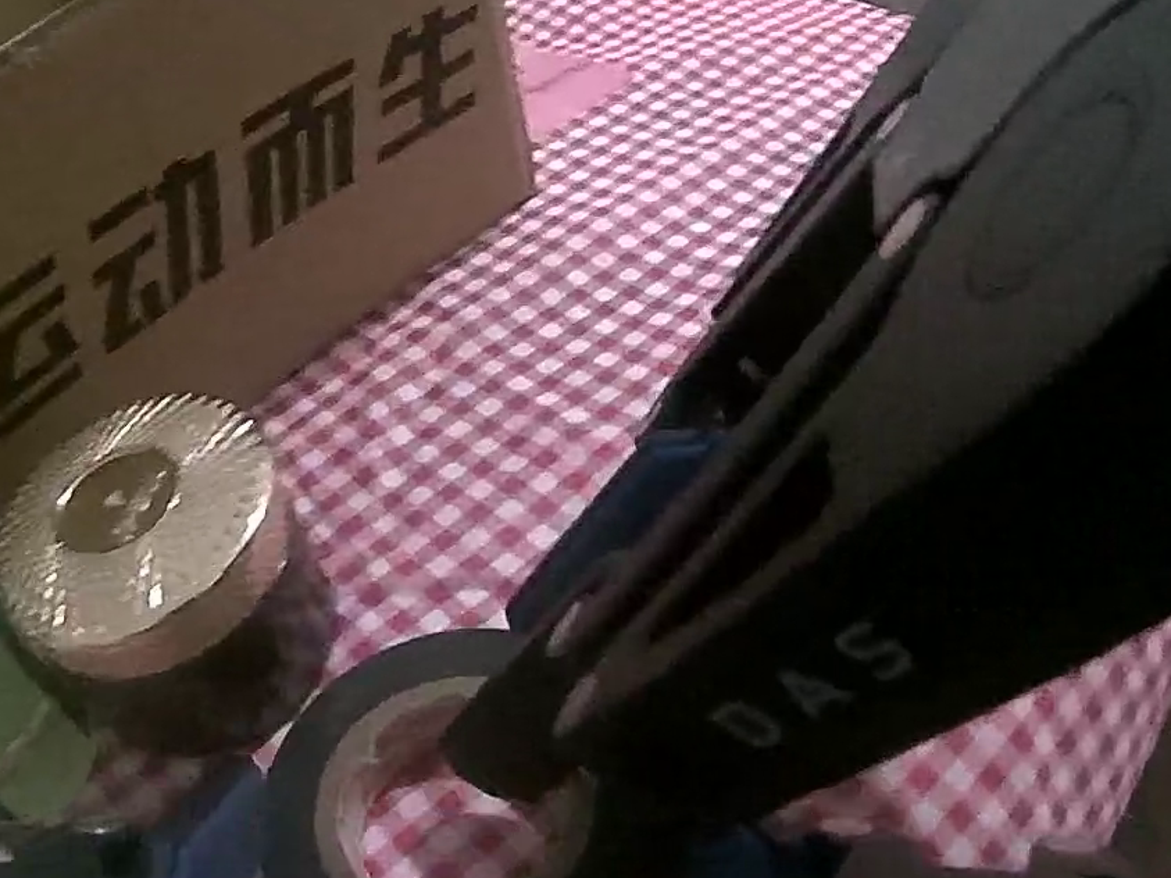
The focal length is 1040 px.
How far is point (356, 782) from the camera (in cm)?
16.1
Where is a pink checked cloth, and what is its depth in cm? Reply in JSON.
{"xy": [443, 443], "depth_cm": 22.9}
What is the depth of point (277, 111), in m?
0.21
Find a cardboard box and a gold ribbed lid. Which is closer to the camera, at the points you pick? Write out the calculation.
Cardboard box: pixel (143, 129), depth: about 18.9 cm
Gold ribbed lid: pixel (143, 543), depth: about 16.9 cm
Compare the depths: 16.9 < 18.9
Closer to the camera: gold ribbed lid
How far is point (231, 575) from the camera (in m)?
0.17
